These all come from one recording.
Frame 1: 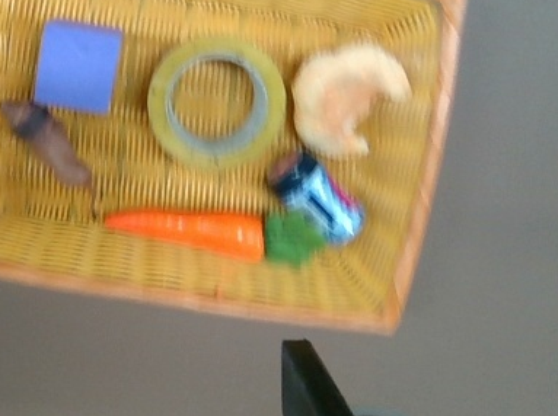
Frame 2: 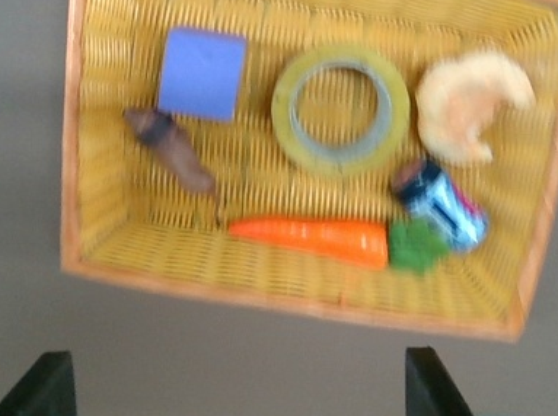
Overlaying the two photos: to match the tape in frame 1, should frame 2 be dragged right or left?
left

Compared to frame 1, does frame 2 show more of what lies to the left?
yes

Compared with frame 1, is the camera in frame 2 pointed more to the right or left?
left

